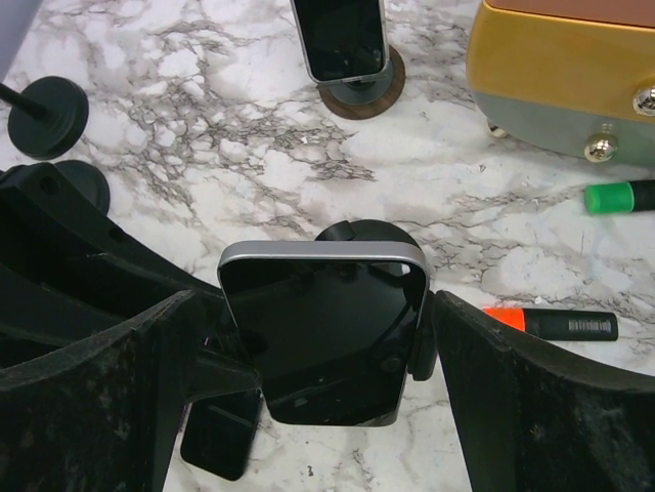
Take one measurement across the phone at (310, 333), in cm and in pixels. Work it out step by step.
True size ≈ 6.8 cm
Edges: (241, 333), (413, 333)
Size in pixels = 413 − 241 = 172 px
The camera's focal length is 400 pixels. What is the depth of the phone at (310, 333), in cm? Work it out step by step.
Distance from the camera = focal length × true size ÷ size in pixels = 400 × 6.8 ÷ 172 = 15.8 cm
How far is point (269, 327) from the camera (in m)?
0.154
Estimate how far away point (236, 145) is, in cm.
45.2
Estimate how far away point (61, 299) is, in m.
0.145
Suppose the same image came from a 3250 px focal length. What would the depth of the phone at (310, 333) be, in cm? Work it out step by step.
Distance from the camera = focal length × true size ÷ size in pixels = 3250 × 6.8 ÷ 172 = 128.5 cm
